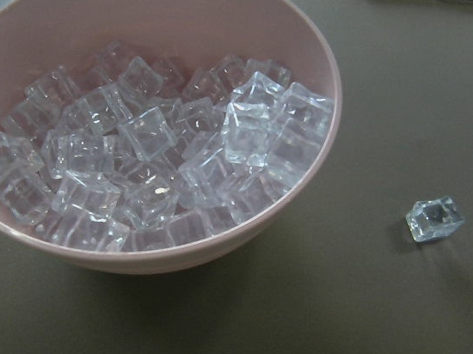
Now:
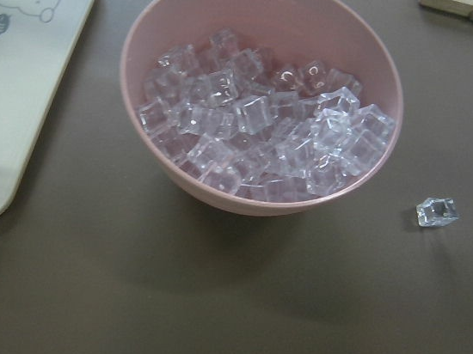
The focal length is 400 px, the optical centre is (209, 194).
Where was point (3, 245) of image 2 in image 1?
out of view
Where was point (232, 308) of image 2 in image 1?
out of view
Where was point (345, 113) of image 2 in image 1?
moved
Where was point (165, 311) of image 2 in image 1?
out of view
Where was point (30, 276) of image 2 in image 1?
out of view
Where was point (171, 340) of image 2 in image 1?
out of view
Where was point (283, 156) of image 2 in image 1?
moved
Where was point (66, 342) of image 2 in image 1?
out of view
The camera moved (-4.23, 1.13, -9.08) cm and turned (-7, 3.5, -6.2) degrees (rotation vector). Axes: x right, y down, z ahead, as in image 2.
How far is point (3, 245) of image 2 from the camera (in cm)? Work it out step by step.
Same point in image 1: out of view, so can't triangulate
Depth ~ 29.4 cm
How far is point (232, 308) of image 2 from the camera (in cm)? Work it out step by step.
Same point in image 1: out of view, so can't triangulate
Depth ~ 29.3 cm
